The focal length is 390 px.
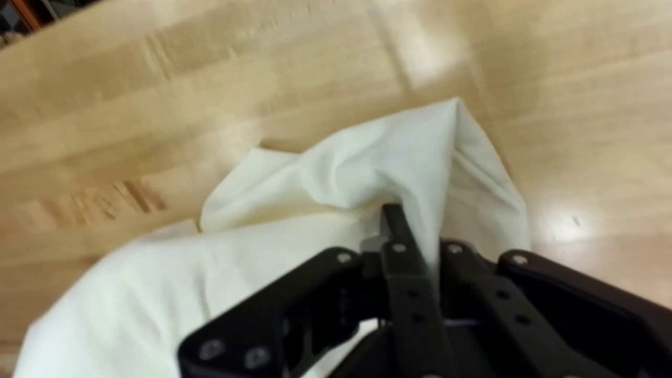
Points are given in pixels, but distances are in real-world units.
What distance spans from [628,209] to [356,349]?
160 millimetres

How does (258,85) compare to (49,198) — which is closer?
(258,85)

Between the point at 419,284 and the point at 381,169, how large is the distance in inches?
2.90

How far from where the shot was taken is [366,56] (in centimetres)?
18.3

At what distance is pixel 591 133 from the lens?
0.554 ft

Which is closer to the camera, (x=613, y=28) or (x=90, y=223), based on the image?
(x=613, y=28)

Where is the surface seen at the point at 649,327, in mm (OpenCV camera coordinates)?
(74, 33, 91)

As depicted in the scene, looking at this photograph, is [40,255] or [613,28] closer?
[613,28]

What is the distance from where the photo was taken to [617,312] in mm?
96

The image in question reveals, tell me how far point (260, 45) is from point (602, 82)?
0.511 ft

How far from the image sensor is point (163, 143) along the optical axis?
0.786 ft

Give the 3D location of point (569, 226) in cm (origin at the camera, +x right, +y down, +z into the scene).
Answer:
(11.3, 1.8, 18.7)

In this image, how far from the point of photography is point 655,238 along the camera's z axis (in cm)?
17.7

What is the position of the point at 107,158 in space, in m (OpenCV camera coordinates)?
(-0.153, -0.021, 0.258)

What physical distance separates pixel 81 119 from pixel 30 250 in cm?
15.4

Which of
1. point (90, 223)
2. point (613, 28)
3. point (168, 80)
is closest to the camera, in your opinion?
point (613, 28)

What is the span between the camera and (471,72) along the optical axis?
0.568ft

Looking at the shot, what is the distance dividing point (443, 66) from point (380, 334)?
129 millimetres

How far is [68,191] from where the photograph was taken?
0.283m

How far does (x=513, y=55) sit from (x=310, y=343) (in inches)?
5.62

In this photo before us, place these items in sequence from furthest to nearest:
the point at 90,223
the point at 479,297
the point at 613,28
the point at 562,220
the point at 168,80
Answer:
the point at 90,223
the point at 168,80
the point at 562,220
the point at 613,28
the point at 479,297

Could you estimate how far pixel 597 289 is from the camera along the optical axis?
0.106 metres

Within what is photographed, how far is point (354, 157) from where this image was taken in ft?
0.573
